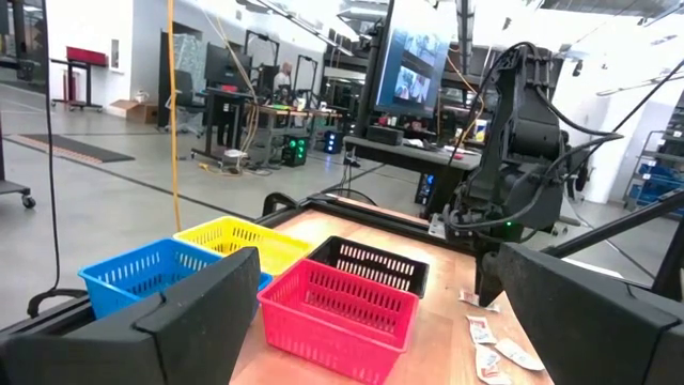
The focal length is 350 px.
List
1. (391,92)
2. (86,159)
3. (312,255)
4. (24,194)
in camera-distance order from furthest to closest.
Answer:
(86,159)
(24,194)
(391,92)
(312,255)

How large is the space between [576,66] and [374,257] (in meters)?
4.963

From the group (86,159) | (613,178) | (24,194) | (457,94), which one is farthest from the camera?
(613,178)

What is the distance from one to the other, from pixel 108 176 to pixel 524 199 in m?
3.544

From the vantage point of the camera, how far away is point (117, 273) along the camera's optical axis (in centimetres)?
35.6

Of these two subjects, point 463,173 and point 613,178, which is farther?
point 613,178

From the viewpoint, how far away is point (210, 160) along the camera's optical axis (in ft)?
13.372

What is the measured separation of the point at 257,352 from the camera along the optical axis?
342mm

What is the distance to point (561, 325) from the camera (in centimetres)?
7.9

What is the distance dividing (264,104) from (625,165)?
15.227 feet

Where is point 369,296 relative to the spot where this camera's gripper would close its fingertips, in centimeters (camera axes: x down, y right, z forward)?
(10.1, 1.9, 30.4)

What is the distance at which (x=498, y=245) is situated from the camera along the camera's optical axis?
1.578ft

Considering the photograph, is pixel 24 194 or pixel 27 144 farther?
pixel 27 144

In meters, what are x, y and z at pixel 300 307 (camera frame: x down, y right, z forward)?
(0.137, -0.054, 0.424)

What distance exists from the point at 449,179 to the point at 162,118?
5213 mm

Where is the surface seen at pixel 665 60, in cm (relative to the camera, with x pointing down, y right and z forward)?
(-155.4, 368.0, 394.0)

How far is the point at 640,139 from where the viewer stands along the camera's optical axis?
4312 millimetres

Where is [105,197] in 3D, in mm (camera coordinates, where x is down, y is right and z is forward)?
(11, -1832, 2625)

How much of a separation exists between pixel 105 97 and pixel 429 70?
5.333 meters

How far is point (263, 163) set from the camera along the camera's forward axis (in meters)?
4.252

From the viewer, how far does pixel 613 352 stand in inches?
2.58

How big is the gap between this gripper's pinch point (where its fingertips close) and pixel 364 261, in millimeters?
422

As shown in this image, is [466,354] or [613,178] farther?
[613,178]

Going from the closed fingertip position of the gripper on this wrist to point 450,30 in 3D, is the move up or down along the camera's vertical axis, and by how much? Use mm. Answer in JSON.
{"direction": "up", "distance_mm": 769}

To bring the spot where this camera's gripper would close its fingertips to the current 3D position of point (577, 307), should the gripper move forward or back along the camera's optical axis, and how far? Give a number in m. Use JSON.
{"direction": "back", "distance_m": 0.036}

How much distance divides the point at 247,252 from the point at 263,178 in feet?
12.434

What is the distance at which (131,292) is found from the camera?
37.4 centimetres
